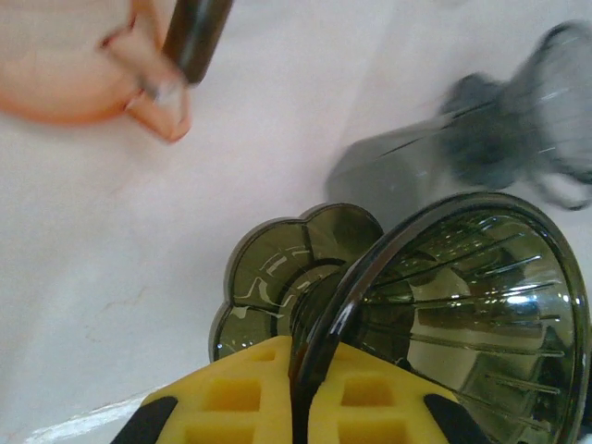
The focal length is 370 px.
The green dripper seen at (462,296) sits 13 cm from the camera.
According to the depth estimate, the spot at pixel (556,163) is 26 cm from the camera.
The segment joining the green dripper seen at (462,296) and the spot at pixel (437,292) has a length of 1 cm.
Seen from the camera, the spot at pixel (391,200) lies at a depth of 27 cm.
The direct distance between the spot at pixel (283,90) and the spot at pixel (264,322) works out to 16 cm.
